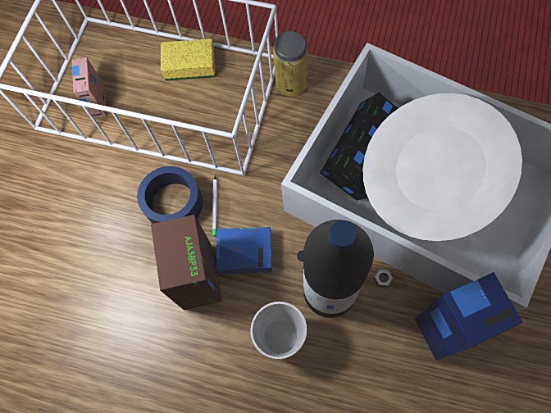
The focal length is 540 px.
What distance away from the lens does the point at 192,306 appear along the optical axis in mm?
868

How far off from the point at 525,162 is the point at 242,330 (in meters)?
0.583

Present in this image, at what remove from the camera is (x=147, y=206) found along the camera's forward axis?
2.979ft

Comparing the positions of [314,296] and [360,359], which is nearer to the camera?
[314,296]

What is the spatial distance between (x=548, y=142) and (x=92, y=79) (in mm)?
792

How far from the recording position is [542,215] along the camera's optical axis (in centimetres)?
86.0

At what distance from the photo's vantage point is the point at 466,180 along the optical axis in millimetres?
811

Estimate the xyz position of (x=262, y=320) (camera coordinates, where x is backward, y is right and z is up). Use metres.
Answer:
(-0.825, -0.019, -0.175)

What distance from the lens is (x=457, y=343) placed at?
699 millimetres

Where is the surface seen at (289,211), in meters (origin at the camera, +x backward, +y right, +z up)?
(-0.923, 0.024, -0.008)

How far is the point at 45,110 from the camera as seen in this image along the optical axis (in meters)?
1.026

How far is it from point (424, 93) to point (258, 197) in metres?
0.345

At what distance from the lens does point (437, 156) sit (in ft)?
2.759

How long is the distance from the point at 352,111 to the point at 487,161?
287 mm

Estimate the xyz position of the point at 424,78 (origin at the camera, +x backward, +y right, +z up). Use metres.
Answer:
(-0.895, 0.252, 0.218)

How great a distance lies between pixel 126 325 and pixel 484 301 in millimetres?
554

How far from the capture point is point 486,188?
2.597ft

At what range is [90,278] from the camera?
91.2 cm

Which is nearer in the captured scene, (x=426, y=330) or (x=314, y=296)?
(x=314, y=296)

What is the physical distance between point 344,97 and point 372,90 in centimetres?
12.4
